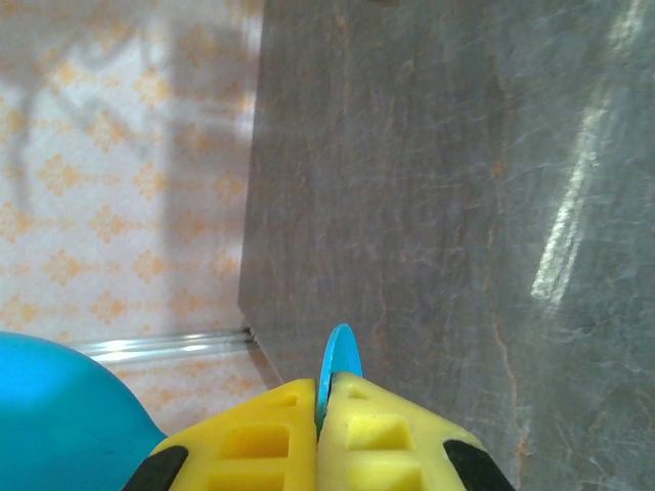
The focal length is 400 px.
| point [219, 449] depth estimate | 6.2 centimeters. |
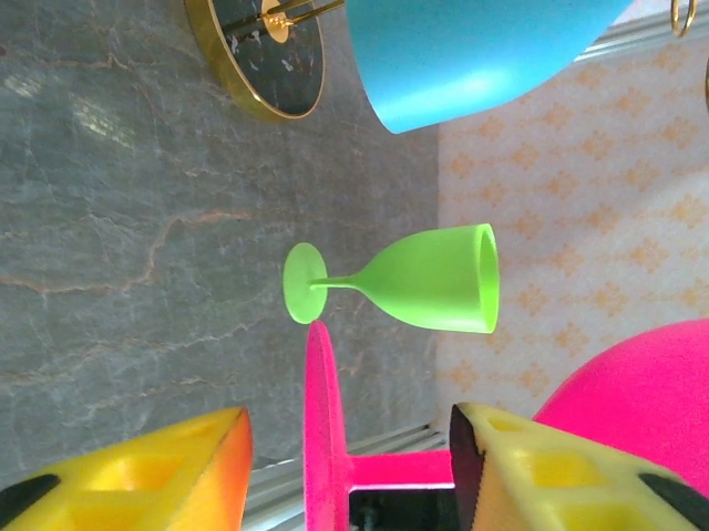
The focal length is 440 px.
| point [365, 361] depth estimate | 51.4 centimeters. |
